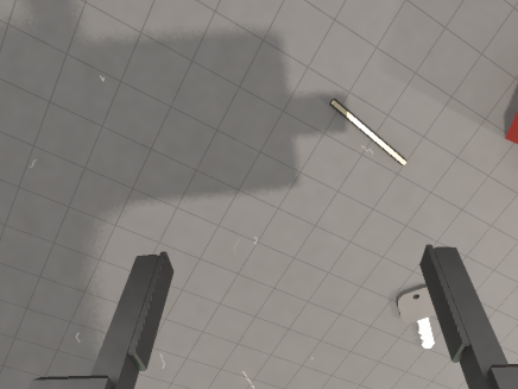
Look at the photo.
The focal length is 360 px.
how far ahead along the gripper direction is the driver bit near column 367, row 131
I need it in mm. 79 mm
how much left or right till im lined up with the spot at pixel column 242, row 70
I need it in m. left by 0.023 m
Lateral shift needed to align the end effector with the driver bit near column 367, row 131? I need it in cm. right by 3.7 cm
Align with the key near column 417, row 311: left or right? right
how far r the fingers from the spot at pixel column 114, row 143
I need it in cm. 11.1 cm
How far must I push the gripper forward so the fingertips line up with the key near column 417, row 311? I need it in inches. 1.8 in
